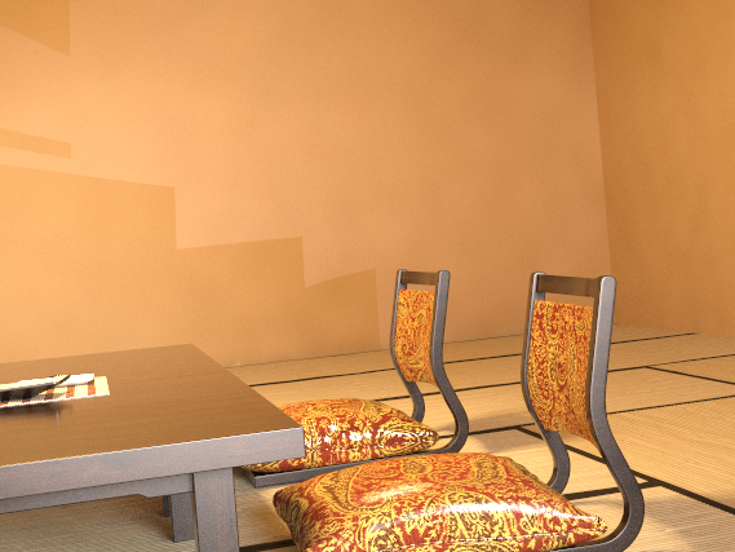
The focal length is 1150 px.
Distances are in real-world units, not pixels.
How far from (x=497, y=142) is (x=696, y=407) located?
329 centimetres

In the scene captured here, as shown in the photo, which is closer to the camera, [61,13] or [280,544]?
[280,544]

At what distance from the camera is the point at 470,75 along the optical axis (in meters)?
6.78

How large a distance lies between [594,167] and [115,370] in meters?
4.46

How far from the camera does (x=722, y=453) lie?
3.06 metres

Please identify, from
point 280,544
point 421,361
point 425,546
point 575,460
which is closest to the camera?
point 425,546

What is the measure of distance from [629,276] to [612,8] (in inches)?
62.8

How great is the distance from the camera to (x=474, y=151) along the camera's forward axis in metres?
6.79

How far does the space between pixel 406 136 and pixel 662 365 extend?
2.38 meters

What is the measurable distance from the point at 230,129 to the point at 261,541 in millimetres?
4121

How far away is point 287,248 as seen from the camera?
6538 millimetres

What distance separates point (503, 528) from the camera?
2.16m

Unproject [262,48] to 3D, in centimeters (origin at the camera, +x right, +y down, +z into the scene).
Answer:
(-59, -129, 648)

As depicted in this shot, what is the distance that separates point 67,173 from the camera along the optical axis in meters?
6.25

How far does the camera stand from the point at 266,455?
1.89 m

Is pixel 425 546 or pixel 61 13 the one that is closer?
pixel 425 546

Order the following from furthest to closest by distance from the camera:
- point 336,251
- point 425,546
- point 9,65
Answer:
point 336,251
point 9,65
point 425,546

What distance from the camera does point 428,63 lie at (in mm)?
6719

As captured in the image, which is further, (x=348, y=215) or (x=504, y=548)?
(x=348, y=215)

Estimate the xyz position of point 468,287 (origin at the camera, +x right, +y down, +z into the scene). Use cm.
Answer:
(60, 7, 679)

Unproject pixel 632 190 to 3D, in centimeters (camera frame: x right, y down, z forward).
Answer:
(156, -50, 663)

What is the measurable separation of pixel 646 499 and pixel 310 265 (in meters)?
4.08

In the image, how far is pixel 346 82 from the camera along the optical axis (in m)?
6.60
